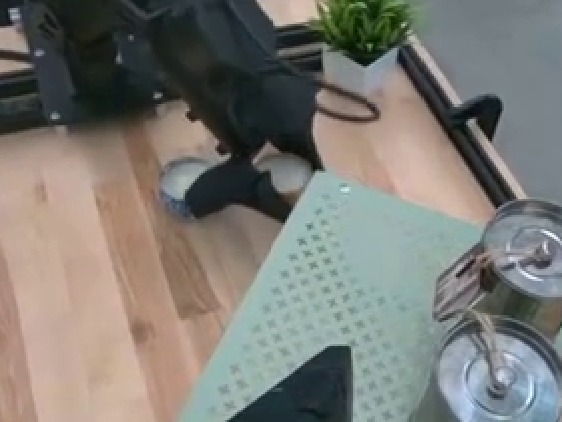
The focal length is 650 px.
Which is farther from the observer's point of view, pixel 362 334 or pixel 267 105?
pixel 267 105

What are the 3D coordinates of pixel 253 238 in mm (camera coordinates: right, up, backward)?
(-25, -28, -682)

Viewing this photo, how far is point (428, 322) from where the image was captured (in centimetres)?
44.0

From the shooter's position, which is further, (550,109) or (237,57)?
(550,109)

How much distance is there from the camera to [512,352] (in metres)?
0.34

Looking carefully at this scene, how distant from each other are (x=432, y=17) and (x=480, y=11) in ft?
0.67

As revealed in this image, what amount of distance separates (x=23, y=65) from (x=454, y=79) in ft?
5.42

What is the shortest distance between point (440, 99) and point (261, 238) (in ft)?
0.97

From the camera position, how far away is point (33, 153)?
75.2 cm

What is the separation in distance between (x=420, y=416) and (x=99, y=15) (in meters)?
0.52

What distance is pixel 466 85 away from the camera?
2.18m

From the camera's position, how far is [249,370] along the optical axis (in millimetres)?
426

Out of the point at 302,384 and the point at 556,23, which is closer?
the point at 302,384

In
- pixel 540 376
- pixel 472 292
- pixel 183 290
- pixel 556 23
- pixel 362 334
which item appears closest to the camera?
pixel 540 376

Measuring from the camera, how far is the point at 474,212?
69.8 cm

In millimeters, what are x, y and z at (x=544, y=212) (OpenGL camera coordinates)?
(166, 0, -391)

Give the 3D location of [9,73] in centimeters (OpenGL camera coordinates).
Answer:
(-29.7, 15.1, -80.6)

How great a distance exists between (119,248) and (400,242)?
31.0 cm

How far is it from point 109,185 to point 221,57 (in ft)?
0.81

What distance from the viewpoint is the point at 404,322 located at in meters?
0.44

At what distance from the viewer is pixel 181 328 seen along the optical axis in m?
0.62

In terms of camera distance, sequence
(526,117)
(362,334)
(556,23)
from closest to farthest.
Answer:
1. (362,334)
2. (526,117)
3. (556,23)

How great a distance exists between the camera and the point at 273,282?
467 millimetres
